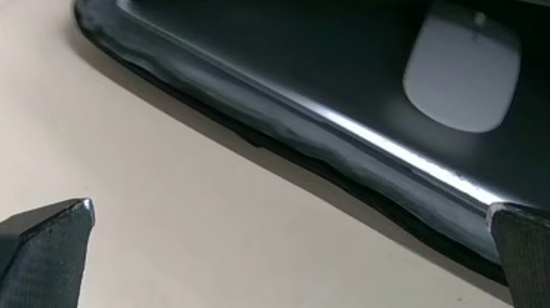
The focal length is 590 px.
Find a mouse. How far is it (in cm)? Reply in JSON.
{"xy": [463, 70], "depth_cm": 29.5}
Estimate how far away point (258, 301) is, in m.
0.23
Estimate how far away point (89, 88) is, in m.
0.29
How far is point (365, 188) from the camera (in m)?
0.26
